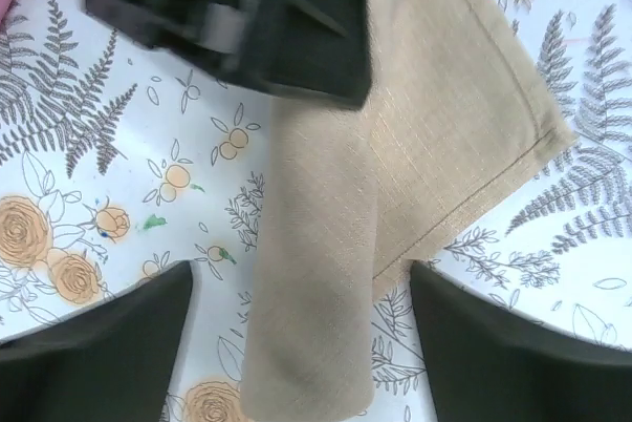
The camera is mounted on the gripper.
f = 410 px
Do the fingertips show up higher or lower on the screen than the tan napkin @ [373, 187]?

lower

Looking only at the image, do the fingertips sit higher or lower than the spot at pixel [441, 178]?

lower

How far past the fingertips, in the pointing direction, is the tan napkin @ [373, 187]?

32 millimetres

